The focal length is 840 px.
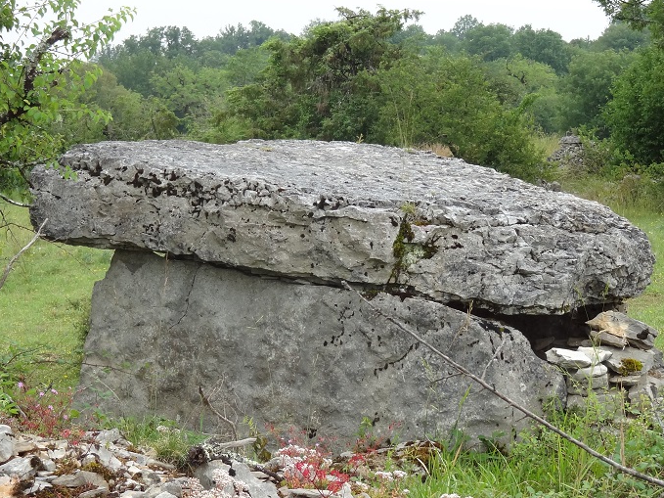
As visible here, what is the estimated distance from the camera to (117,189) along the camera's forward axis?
613 cm

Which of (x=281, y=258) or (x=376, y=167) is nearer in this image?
(x=281, y=258)

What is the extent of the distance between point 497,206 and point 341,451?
77.7 inches

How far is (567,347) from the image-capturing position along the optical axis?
243 inches

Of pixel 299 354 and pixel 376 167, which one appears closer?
pixel 299 354

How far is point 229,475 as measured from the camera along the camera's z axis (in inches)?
138

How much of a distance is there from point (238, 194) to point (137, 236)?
0.89 metres

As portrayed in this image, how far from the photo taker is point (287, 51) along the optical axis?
2163 cm

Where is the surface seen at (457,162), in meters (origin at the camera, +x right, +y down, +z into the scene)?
(1.16, -0.80, 7.84)

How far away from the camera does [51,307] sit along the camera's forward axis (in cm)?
1148

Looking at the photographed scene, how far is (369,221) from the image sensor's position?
544cm

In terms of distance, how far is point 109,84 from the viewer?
50.3 meters

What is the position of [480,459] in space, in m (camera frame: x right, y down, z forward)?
(0.91, 1.28, 5.12)

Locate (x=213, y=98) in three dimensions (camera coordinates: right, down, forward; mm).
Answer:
(-7214, -9182, 51600)

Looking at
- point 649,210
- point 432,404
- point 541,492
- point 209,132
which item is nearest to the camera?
point 541,492

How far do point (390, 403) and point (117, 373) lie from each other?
218 centimetres

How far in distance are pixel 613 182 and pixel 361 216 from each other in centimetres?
1379

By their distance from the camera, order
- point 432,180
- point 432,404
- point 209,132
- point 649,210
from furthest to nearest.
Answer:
1. point 209,132
2. point 649,210
3. point 432,180
4. point 432,404

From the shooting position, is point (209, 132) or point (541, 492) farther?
point (209, 132)

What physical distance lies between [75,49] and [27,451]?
3.22 m

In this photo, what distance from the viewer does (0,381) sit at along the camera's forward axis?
581 centimetres

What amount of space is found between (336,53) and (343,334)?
1623 cm

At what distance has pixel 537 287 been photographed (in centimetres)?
554
